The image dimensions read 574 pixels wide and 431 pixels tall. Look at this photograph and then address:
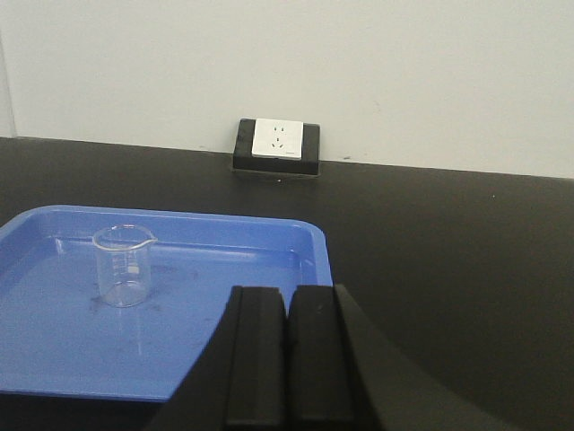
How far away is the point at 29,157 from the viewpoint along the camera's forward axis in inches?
29.12

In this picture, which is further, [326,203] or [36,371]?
[326,203]

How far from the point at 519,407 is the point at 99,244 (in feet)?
1.160

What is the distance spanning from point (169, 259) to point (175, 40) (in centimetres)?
45.1

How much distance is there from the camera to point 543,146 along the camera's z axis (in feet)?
2.643

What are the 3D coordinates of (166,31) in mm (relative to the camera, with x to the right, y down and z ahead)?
(-202, -285, 752)

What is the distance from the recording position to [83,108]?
0.812 metres

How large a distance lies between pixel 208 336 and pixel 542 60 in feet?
2.333

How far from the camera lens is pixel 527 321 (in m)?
0.419

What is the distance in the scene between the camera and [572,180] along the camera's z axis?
0.813 meters

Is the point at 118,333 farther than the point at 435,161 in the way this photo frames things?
No

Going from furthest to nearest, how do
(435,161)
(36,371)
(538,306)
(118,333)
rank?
(435,161), (538,306), (118,333), (36,371)

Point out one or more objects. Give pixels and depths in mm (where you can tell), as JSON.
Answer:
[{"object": "small clear glass beaker", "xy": [124, 266]}, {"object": "bright blue plastic tray", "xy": [170, 337], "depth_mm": 364}]

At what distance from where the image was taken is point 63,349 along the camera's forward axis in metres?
0.343

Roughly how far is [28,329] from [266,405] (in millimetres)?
359

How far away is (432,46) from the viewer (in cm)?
74.4

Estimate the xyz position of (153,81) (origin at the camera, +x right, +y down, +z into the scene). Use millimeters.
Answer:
(-234, -211, 786)

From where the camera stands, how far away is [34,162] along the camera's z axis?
71.9 centimetres
